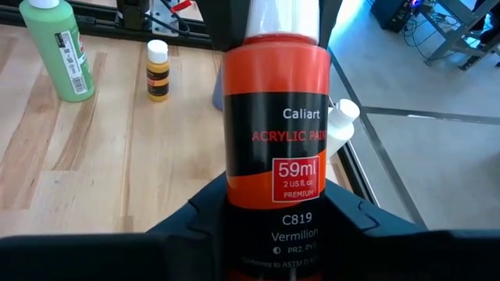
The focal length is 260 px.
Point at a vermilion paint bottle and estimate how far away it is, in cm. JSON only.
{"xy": [276, 67], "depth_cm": 6.5}
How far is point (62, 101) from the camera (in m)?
0.375
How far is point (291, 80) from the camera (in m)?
0.066
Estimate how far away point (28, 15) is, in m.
0.277
